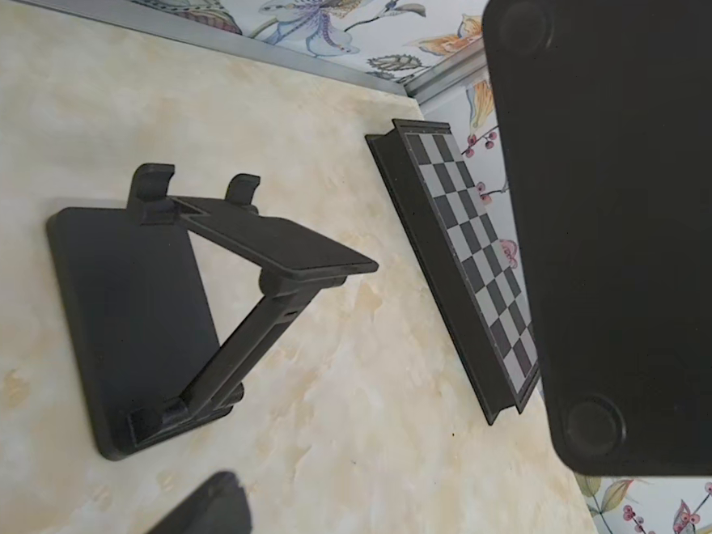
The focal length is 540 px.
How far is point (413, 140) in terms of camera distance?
59.9 cm

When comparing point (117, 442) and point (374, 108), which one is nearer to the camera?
point (117, 442)

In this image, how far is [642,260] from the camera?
0.09m

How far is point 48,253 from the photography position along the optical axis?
12.17 inches

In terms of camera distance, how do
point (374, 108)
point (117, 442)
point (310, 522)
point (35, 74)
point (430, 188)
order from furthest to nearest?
point (374, 108) → point (430, 188) → point (310, 522) → point (35, 74) → point (117, 442)

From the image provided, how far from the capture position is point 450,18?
24.62 inches

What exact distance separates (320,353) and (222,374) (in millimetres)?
135

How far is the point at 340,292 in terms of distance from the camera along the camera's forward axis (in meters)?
0.47

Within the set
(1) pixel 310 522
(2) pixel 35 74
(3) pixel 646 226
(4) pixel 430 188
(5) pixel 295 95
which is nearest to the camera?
(3) pixel 646 226

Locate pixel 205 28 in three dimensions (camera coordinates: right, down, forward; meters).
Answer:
(-0.116, -0.184, 0.477)

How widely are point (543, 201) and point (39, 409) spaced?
255 millimetres

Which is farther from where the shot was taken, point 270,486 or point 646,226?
point 270,486

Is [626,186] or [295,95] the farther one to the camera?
[295,95]

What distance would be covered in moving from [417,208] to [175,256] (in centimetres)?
28.6

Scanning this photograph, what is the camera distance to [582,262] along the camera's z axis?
0.09 meters

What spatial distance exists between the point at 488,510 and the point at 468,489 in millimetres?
36

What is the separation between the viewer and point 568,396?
0.329 ft

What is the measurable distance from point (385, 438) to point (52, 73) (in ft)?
1.00

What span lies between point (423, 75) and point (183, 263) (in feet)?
1.71

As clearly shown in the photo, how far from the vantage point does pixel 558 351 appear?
0.327 feet

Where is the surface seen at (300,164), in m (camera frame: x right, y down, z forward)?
(-0.042, -0.083, 0.487)

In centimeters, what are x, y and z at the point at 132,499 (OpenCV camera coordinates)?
(-9.4, 9.6, 29.9)

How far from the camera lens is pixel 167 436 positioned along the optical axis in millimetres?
312
